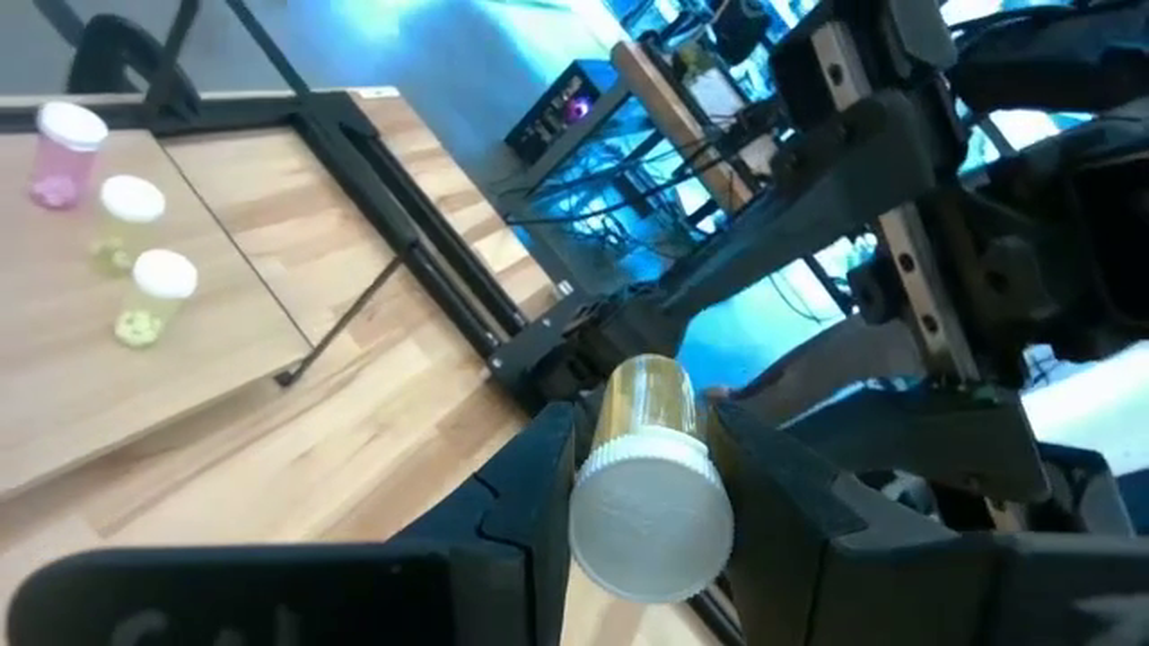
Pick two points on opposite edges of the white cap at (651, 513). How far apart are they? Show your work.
Real span ≈ 2.4 cm
Edge pixels: (651, 429), (651, 602)
Span in pixels = 602 − 429 = 173 px
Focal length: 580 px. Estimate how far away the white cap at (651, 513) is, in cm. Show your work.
Distance from the camera = focal length × real span ÷ span in pixels = 580 × 2.4 ÷ 173 = 8.0 cm
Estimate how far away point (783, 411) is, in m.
2.18
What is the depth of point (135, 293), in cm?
29.8
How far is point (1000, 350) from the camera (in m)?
0.17
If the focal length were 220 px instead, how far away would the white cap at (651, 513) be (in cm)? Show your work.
Distance from the camera = focal length × real span ÷ span in pixels = 220 × 2.4 ÷ 173 = 3.1 cm
